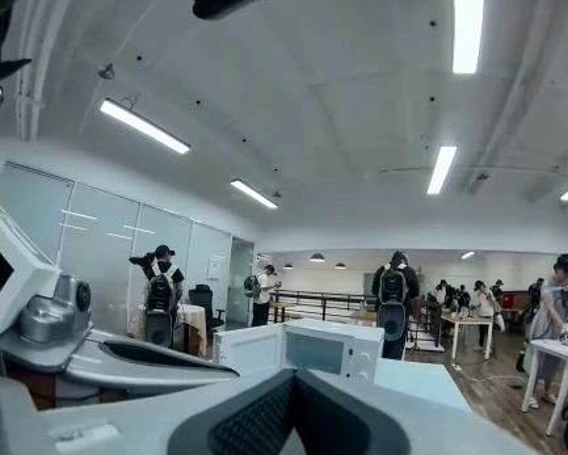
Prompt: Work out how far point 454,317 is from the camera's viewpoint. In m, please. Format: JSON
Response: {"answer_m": 2.749}

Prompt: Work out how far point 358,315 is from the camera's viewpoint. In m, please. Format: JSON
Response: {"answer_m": 3.160}

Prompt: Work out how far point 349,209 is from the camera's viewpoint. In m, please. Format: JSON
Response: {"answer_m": 4.652}

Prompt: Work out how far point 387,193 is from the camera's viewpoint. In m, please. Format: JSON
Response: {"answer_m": 4.296}

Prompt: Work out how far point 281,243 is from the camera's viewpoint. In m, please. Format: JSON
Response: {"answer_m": 5.304}

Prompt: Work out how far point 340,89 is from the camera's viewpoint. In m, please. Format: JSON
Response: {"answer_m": 2.419}

